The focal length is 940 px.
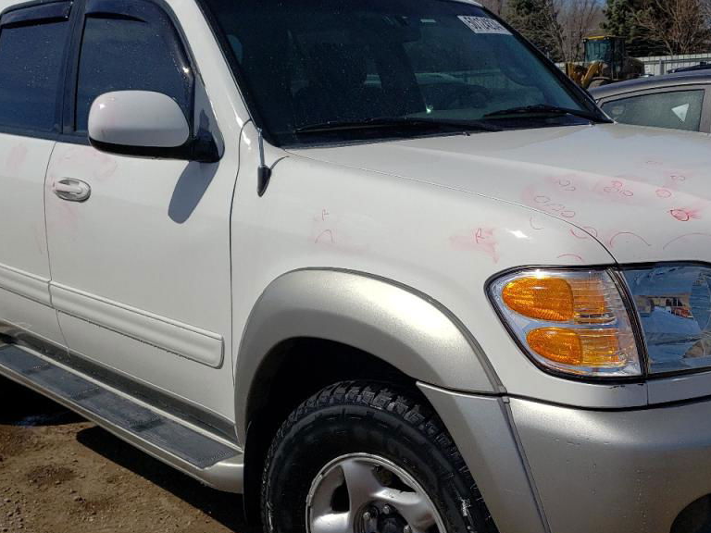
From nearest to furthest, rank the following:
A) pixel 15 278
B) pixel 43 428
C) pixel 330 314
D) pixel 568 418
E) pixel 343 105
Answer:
pixel 568 418 → pixel 330 314 → pixel 343 105 → pixel 15 278 → pixel 43 428

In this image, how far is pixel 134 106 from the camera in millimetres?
2780

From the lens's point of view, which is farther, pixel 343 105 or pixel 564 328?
pixel 343 105

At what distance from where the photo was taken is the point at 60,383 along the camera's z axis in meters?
3.74

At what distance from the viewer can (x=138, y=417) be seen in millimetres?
3242

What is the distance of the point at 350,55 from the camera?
3166mm

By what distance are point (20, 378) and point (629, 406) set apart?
9.19ft

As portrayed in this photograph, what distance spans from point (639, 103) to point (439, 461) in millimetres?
4116

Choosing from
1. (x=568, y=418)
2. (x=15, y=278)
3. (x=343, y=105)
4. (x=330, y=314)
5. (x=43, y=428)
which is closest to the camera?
(x=568, y=418)

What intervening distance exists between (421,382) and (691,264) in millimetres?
662

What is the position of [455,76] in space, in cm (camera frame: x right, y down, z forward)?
(36, -68, 336)

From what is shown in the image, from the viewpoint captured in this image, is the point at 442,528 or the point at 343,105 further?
the point at 343,105

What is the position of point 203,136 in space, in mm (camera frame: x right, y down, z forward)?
(-455, -391, 2895)

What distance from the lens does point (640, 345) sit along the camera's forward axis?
1.94m

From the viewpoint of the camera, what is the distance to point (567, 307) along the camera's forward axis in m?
1.98

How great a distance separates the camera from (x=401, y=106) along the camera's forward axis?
3077 millimetres

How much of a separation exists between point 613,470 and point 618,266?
44cm

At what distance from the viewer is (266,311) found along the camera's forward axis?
2.56 metres

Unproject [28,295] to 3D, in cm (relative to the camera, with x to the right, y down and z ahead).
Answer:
(-131, 12, 390)

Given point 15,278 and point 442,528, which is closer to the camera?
point 442,528

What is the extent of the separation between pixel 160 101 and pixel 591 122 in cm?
158

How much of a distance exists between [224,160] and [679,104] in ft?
11.8

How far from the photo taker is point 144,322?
124 inches
